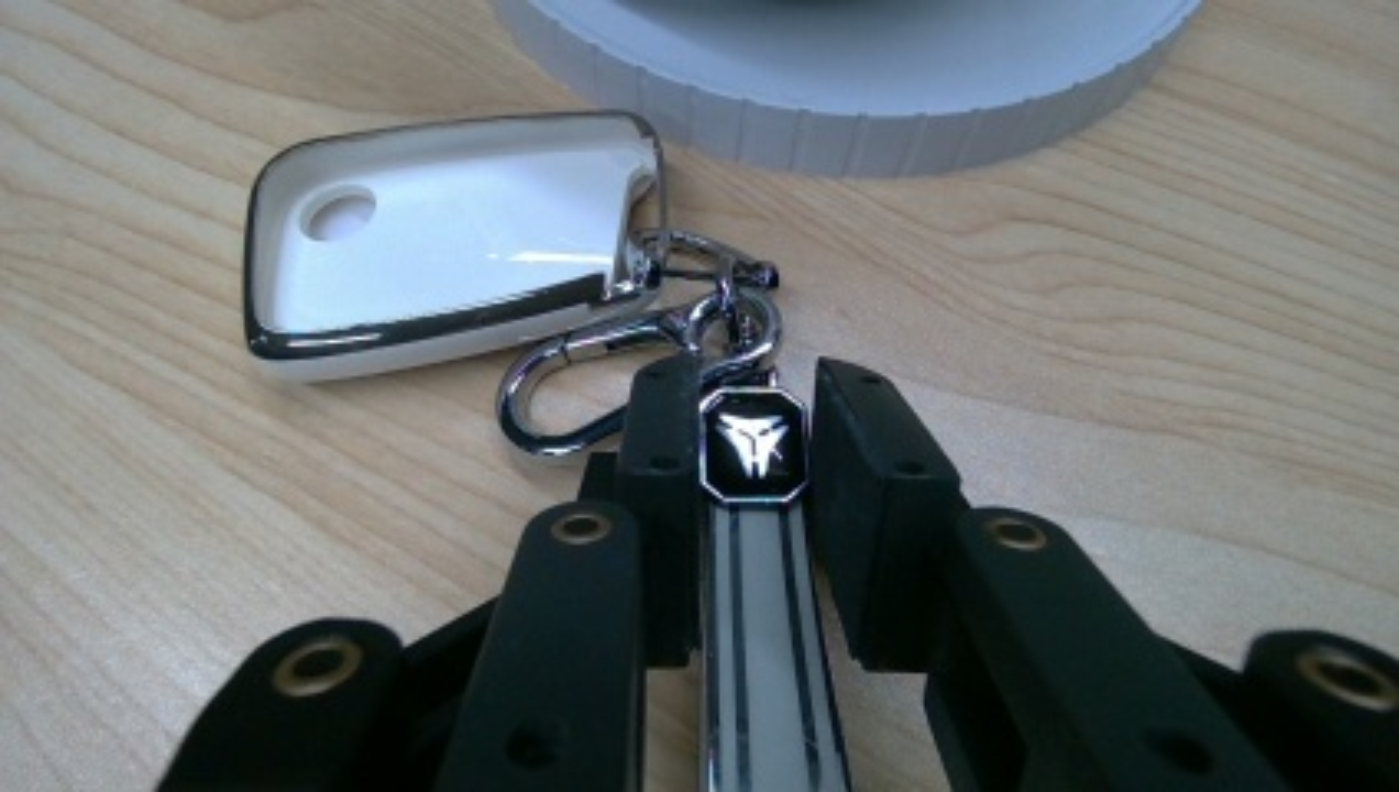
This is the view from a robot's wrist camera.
Query: Suppose a straight sweep across the picture passes the black emblem tag located at column 753, row 450 and then the white key fob. Does it end on the right or left side?
Result: Left
Query: If this picture were rotated 180 degrees, would the white key fob end up to the right or left of the black emblem tag located at column 753, row 450?
Result: Right
Query: Calling sorted(objects, key=lambda o: o.y) on pixel coordinates with y pointing down, which is last, the black emblem tag located at column 753, row 450 or the white key fob?
Result: The black emblem tag
